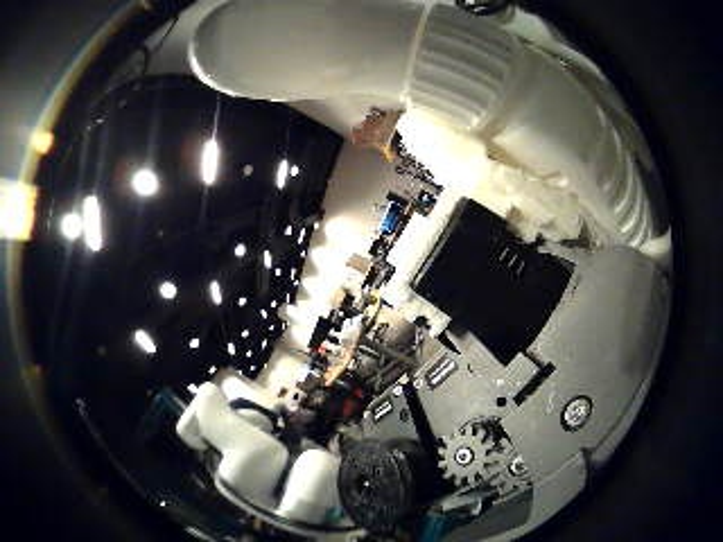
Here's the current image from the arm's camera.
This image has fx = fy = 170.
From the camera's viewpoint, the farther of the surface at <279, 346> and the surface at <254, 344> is the surface at <279, 346>.
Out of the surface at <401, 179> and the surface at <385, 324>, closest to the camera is the surface at <385, 324>.
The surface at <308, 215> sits 6.35 metres from the camera.
